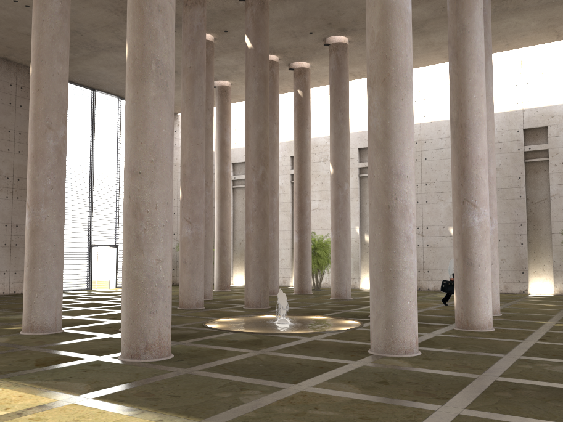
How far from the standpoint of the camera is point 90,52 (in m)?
23.7

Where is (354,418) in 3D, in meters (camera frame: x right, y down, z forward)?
(0.74, 2.08, 5.47)

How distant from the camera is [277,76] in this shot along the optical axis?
24245 millimetres

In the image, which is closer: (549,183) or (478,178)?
(478,178)

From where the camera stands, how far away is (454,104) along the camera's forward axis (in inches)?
498

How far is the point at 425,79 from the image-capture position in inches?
1070

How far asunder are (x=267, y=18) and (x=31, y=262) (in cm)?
1122

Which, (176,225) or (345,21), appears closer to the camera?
(345,21)

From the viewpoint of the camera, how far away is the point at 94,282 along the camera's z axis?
90.8 feet

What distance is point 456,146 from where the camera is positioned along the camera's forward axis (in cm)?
1257

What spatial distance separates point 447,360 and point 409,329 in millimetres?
772

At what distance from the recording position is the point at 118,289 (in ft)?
92.9

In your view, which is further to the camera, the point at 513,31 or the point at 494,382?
the point at 513,31

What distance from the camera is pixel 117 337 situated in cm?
1108

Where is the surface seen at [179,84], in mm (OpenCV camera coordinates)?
(-5237, -6495, 28002)

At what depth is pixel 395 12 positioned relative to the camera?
942cm

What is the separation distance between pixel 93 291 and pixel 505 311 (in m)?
19.0

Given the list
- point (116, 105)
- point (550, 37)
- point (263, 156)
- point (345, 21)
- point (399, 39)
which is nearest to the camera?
point (399, 39)

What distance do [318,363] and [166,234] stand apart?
10.4 feet

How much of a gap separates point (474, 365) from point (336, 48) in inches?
651

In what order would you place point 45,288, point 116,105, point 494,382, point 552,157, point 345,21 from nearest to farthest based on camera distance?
point 494,382 < point 45,288 < point 345,21 < point 552,157 < point 116,105

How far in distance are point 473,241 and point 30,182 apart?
980 centimetres

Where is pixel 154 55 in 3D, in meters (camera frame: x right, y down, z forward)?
(-2.07, -2.53, 8.93)
